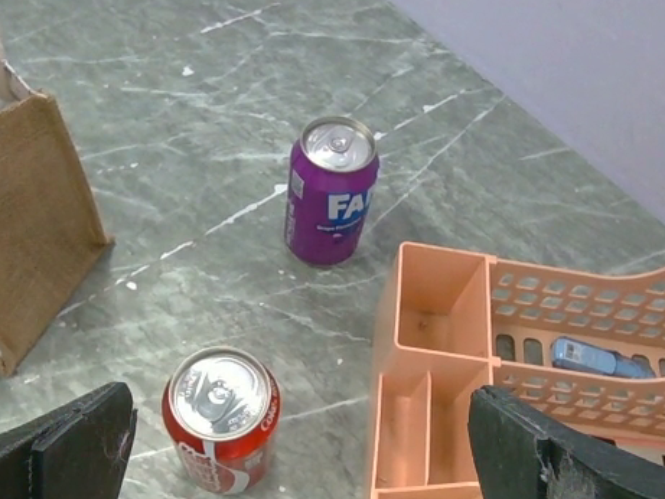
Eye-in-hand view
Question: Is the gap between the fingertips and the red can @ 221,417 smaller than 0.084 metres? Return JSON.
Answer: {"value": false}

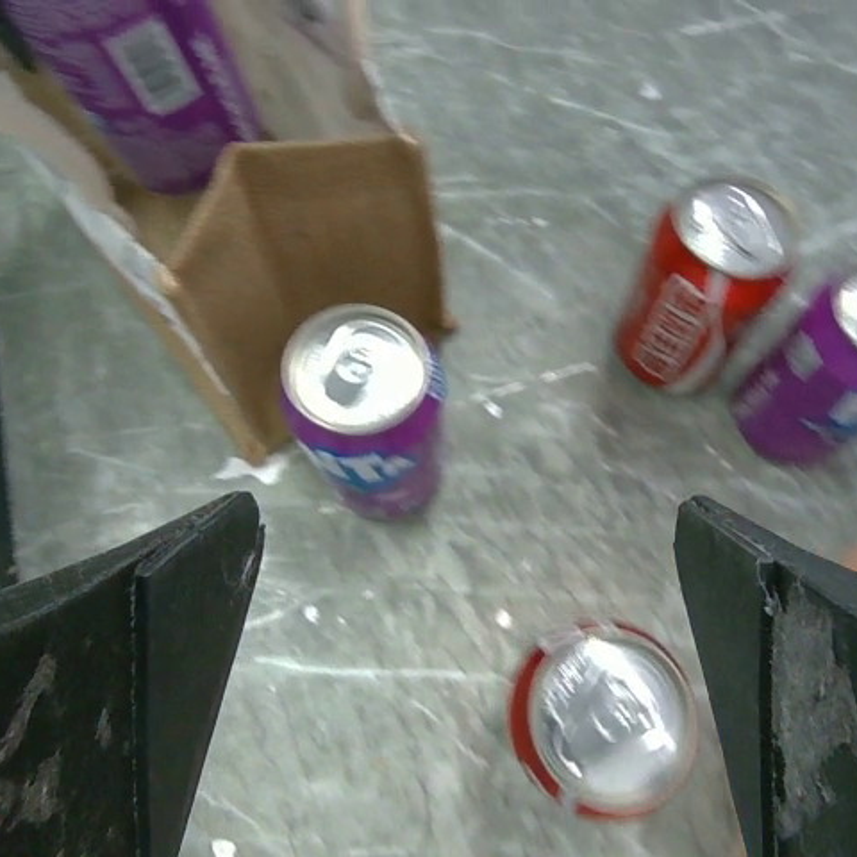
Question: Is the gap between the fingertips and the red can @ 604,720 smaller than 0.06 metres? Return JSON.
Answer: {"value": false}

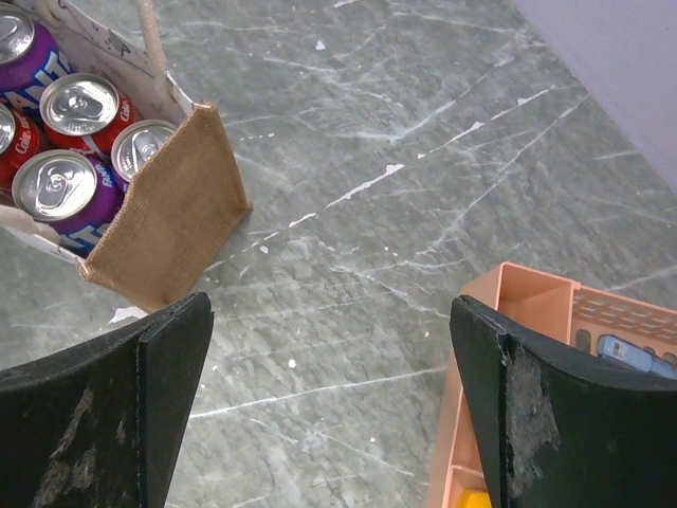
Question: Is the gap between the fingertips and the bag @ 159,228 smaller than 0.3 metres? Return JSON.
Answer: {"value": true}

